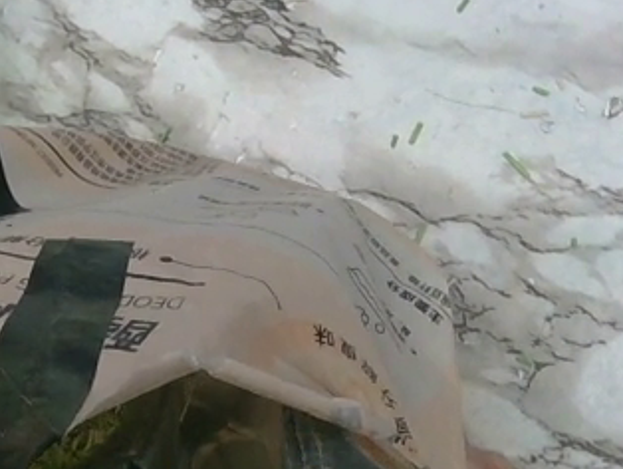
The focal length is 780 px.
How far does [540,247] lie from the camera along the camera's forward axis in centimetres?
29.9

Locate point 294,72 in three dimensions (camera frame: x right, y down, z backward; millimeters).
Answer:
(-7, -64, -321)

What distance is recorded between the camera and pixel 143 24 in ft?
1.092

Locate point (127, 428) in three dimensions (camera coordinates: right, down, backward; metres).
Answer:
(-0.028, 0.029, -0.115)

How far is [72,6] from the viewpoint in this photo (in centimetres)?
33.9

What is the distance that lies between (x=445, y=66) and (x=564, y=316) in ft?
0.347

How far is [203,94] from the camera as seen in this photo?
1.069 feet

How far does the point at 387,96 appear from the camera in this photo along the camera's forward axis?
31.4 centimetres

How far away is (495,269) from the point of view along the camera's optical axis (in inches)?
11.85

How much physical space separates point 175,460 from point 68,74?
247 millimetres

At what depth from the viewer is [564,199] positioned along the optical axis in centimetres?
30.0

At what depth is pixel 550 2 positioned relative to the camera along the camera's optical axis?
308 mm

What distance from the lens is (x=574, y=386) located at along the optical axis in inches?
11.51

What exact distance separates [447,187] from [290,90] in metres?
0.074

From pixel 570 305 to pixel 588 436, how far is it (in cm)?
4.9

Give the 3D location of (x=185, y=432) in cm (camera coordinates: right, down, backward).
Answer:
(-2.3, 3.5, -13.7)

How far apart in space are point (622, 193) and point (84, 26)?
0.747 feet

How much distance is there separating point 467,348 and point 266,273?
0.153 metres
